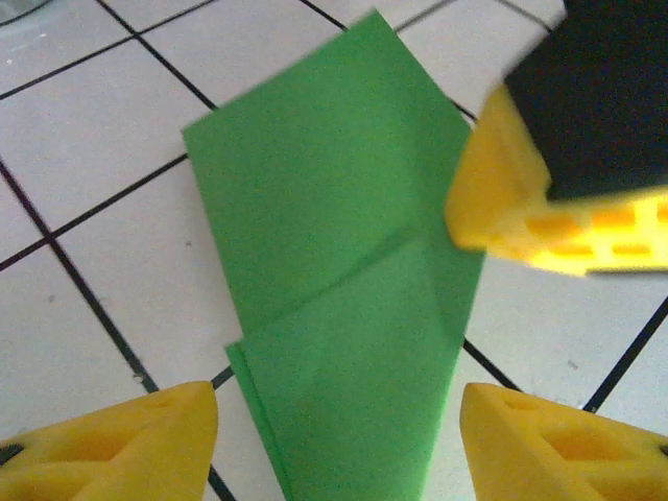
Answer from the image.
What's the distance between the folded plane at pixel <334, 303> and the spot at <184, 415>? About 6.9 centimeters apart.
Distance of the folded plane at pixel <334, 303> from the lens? I'd say 13.7 centimeters.
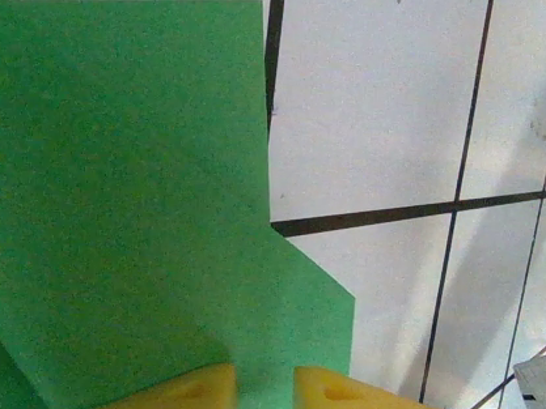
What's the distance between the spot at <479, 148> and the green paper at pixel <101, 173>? About 15.1 centimeters apart.
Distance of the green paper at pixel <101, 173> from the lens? I'd say 7.5 centimeters.
